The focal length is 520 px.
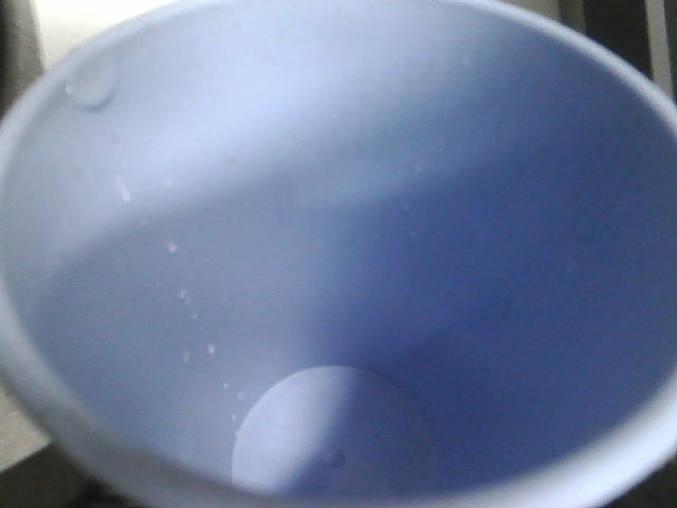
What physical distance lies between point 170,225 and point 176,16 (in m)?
0.03

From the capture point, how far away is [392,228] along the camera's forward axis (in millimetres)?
117

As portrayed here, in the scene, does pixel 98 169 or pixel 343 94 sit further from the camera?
pixel 343 94

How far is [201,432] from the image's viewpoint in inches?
4.02

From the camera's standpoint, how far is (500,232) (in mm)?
101

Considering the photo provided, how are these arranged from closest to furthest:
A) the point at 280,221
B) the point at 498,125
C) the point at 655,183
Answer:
the point at 655,183
the point at 498,125
the point at 280,221

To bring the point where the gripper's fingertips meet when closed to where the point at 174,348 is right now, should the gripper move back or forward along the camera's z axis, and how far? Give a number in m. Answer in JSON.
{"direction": "back", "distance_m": 0.021}

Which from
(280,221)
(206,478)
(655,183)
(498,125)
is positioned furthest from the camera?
(280,221)

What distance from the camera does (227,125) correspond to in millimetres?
91

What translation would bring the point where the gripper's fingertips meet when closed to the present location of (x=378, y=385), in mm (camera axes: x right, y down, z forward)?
(9, 8, 27)

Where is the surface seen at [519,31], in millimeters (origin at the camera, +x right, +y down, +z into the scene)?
(29, -33, 83)

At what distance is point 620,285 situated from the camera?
74 millimetres

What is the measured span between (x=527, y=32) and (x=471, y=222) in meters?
0.04

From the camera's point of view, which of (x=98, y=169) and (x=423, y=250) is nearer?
(x=98, y=169)

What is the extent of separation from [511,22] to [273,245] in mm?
63

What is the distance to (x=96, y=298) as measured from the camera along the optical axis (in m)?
0.07

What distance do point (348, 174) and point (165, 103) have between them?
0.04 metres

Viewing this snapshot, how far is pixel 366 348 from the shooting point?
13.9cm

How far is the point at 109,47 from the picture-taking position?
0.07 metres

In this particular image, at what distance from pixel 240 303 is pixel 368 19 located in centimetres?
6.3

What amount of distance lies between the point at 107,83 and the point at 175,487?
0.05 meters

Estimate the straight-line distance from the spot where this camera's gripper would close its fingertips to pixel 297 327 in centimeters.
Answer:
2.2

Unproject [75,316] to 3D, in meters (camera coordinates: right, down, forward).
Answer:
(-0.032, 0.009, 0.064)

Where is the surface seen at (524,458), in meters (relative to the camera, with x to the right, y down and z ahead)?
(0.029, 0.034, 0.082)

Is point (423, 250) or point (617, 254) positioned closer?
point (617, 254)

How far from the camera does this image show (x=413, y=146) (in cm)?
10.3

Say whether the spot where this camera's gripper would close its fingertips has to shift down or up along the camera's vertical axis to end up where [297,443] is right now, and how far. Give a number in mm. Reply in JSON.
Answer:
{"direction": "down", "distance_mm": 21}
